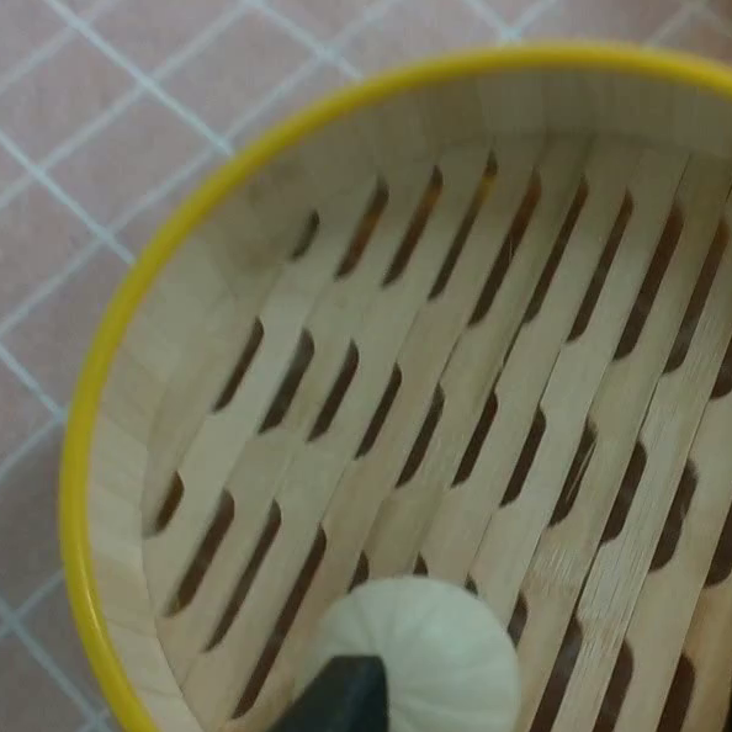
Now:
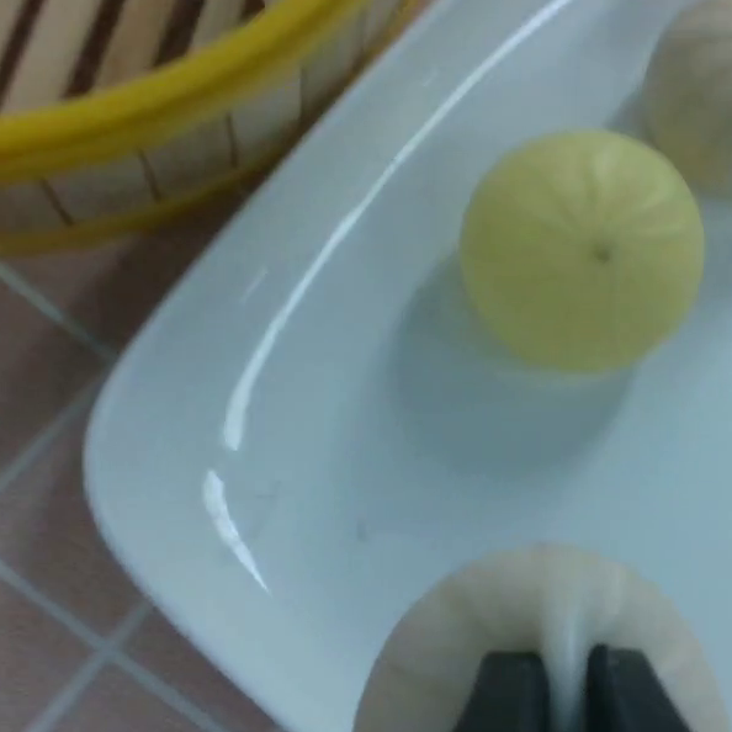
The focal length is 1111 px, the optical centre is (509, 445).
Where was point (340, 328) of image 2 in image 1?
out of view
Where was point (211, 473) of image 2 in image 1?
out of view
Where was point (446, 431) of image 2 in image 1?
out of view
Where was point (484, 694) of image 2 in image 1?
on the gripper
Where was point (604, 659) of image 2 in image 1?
on the gripper
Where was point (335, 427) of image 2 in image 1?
out of view
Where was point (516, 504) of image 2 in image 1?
out of view
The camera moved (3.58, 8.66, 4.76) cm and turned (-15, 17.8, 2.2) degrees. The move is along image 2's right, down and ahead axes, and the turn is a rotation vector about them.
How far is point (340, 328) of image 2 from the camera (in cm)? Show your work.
In image 1: out of view, so can't triangulate
Depth by eye ≈ 25.3 cm
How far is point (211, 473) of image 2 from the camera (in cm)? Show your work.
In image 1: out of view, so can't triangulate
Depth by eye ≈ 23.7 cm
